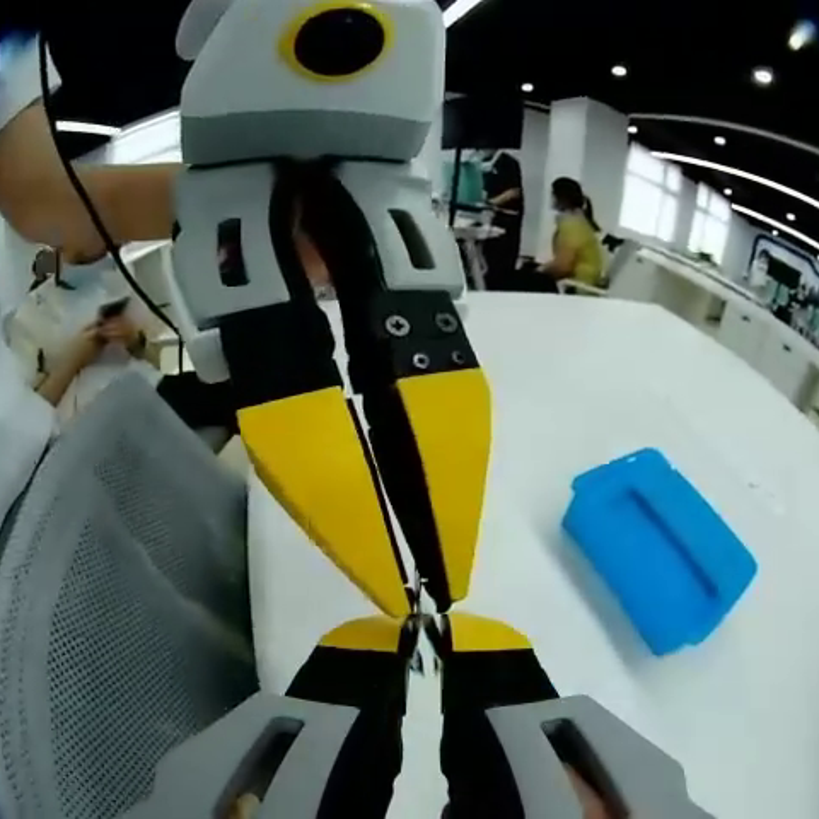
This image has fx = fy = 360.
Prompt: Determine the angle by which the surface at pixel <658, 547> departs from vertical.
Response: 88°

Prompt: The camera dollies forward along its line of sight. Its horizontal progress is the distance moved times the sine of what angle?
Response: 54°

